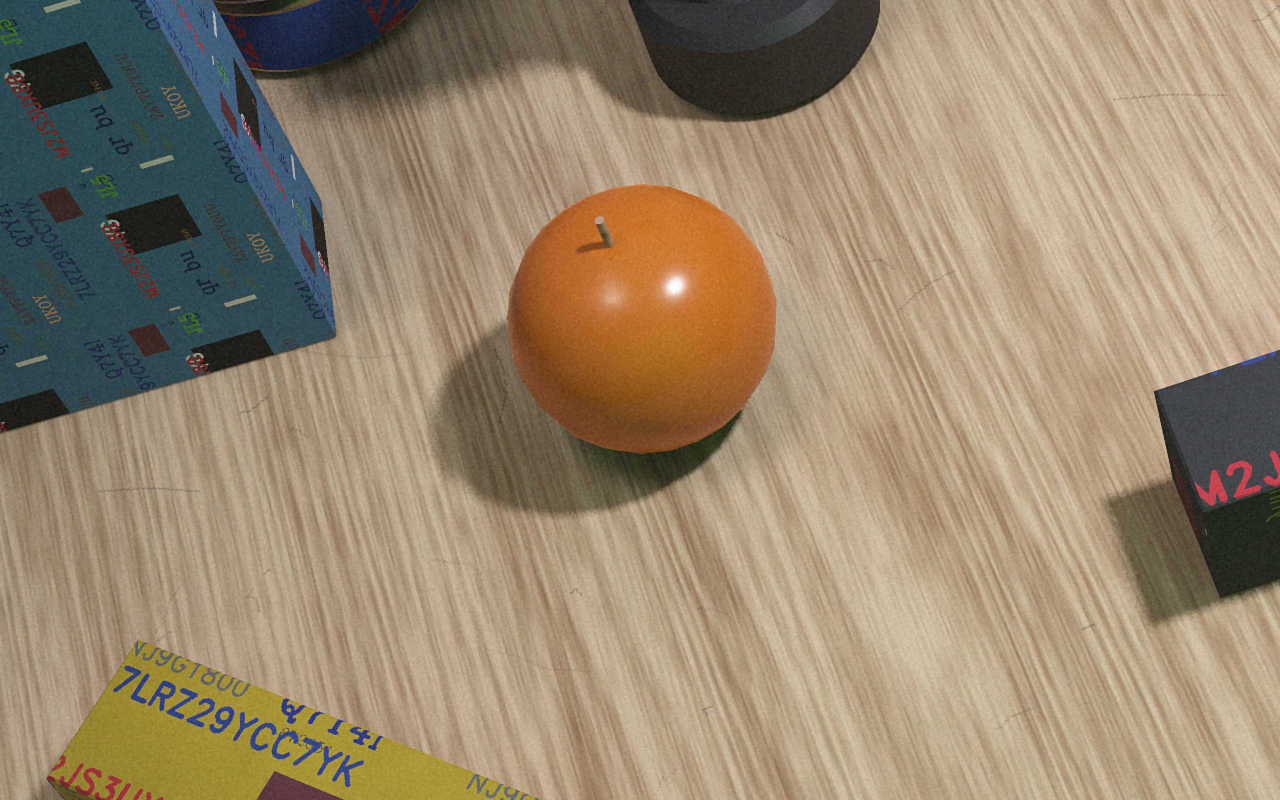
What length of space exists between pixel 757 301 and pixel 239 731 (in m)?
0.173

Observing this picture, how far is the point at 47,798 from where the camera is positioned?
0.830 m

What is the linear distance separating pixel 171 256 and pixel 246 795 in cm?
16.7

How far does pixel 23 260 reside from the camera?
0.849 metres

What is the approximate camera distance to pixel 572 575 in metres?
0.827

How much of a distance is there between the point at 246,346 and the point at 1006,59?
23.2 cm

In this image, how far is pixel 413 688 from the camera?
32.27 inches

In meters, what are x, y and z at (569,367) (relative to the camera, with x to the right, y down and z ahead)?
(-0.018, -0.008, 0.801)

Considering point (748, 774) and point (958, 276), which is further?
point (958, 276)

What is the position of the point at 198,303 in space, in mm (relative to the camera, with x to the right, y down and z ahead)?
(-124, -27, 874)

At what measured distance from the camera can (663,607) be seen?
0.814 meters

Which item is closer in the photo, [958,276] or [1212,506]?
[1212,506]

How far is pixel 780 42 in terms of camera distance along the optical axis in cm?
87.5

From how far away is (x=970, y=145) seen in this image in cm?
87.6

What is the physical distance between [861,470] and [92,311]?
22.1 cm

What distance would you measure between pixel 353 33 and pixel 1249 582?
0.335 m

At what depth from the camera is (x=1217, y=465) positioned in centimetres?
74.6

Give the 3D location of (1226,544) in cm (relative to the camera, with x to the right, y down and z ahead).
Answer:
(14.2, 3.5, 75.4)

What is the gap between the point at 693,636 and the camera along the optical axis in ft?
2.646

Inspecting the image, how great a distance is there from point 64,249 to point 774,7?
8.21 inches
